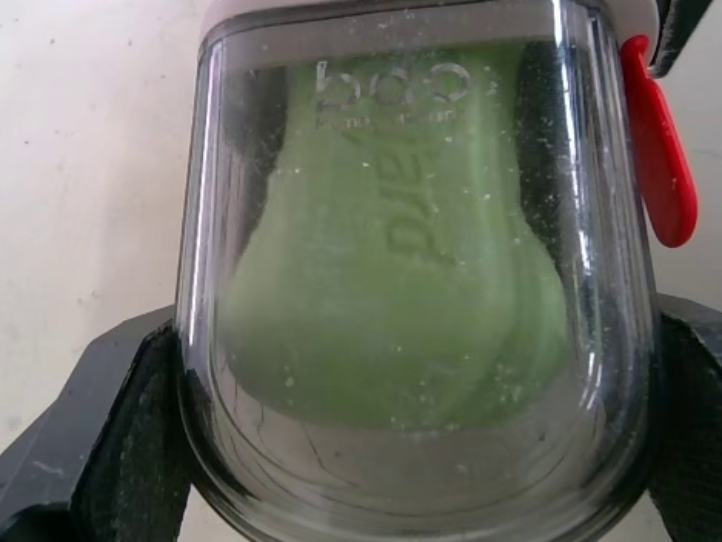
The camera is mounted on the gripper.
**Question:** Jaw opening for the green soap bar at pixel 391,297 (cm)? Number only.
**Answer:** 3.6

**Question:** What's the camera's distance to the red latch at pixel 665,179 (cm)? Number only.
**Answer:** 7.9

